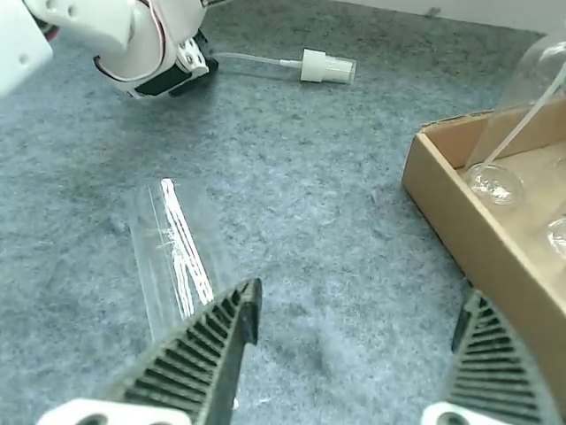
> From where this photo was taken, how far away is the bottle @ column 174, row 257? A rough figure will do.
about 214 mm
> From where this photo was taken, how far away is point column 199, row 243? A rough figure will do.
about 220 mm
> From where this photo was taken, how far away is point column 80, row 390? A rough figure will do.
about 172 mm
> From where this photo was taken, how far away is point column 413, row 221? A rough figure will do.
about 234 mm
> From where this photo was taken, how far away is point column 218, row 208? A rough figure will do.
about 236 mm
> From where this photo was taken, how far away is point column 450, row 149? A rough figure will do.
about 241 mm
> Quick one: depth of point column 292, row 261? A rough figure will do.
about 215 mm
